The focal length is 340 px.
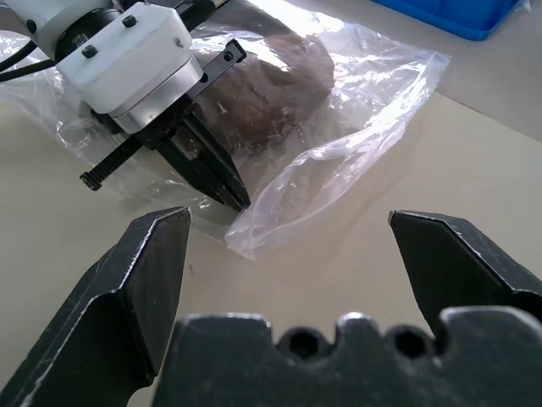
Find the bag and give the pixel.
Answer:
(356, 127)

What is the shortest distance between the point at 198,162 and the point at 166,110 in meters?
0.037

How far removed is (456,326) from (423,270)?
0.111ft

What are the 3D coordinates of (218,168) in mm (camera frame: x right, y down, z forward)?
(-28, -20, 198)

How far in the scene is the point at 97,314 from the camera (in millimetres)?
57

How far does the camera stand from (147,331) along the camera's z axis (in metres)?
0.064

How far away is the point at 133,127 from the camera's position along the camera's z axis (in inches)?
6.10

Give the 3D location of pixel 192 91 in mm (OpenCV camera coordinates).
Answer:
(-39, -58, 175)

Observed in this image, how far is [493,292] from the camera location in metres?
0.061

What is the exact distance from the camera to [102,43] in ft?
0.453

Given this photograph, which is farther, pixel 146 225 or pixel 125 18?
pixel 125 18

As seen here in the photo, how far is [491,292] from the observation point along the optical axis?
6.2 centimetres

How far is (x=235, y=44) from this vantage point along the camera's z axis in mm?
184

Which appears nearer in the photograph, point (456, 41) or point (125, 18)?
point (125, 18)

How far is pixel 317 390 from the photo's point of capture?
4.2cm

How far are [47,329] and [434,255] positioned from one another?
80 millimetres

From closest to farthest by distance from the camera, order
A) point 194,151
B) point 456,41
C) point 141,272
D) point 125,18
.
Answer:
point 141,272, point 125,18, point 194,151, point 456,41
